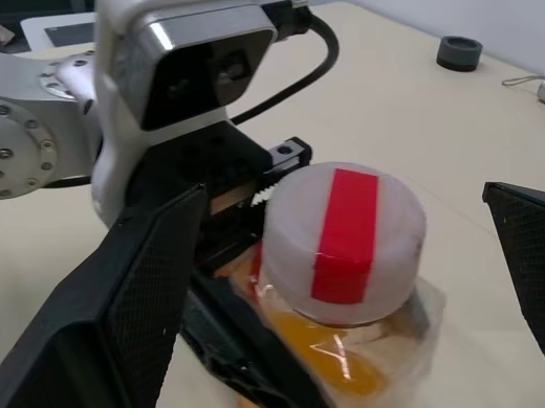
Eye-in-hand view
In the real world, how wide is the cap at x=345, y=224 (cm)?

approximately 3.5 cm

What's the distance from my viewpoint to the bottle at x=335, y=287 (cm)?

approximately 8.6 cm

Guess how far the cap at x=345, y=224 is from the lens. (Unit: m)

approximately 0.089 m

